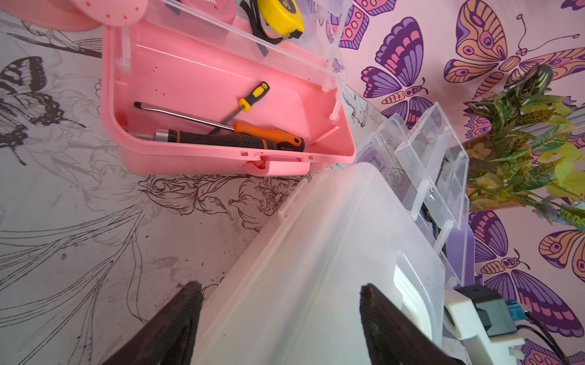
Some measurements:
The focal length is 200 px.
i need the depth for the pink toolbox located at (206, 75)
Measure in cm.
Approximately 26.2 cm.

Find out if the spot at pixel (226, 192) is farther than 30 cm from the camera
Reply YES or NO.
NO

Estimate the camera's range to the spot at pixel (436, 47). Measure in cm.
About 43.3 cm from the camera.

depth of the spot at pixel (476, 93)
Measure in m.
About 0.523 m.

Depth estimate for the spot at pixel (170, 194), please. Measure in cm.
Roughly 19.9 cm.

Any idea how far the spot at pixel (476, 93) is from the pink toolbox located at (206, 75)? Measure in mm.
I'd say 655 mm.

